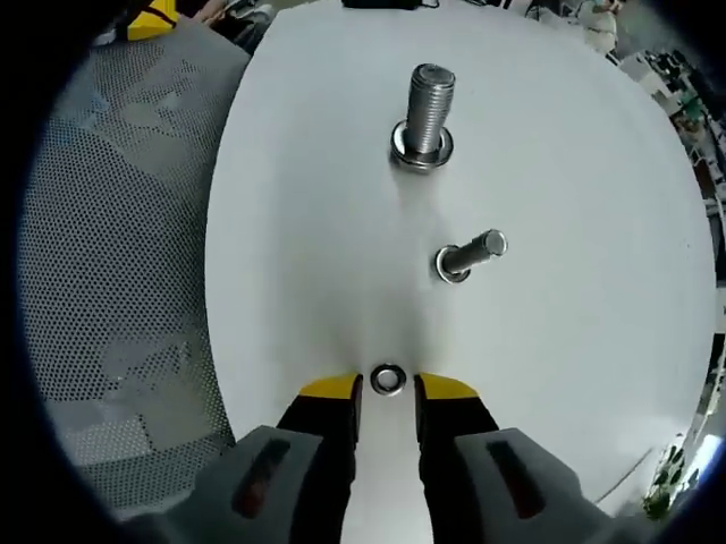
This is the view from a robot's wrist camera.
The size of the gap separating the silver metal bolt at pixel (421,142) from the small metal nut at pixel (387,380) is 10.7 centimetres.
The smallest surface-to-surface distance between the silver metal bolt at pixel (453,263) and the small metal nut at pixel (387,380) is 5.2 centimetres.
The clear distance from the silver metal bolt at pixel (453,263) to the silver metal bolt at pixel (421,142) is 4.3 centimetres.
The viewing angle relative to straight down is 7 deg.
